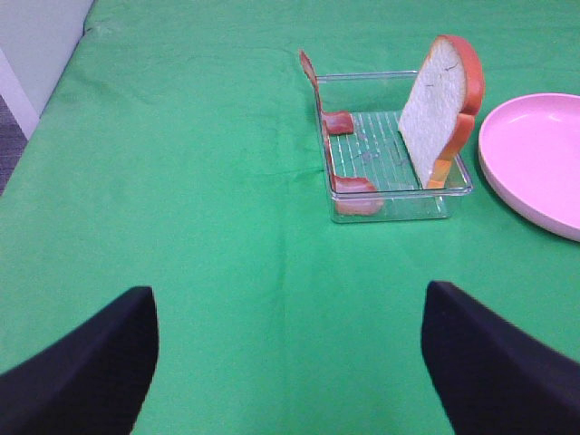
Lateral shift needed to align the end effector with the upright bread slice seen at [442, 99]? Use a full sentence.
With respect to the gripper tips, the lateral displacement of the upright bread slice seen at [442, 99] is 0.150 m right.
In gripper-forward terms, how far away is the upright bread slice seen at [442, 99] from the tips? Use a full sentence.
The upright bread slice seen at [442, 99] lies ahead of the gripper tips, along the gripper axis, by 0.326 m.
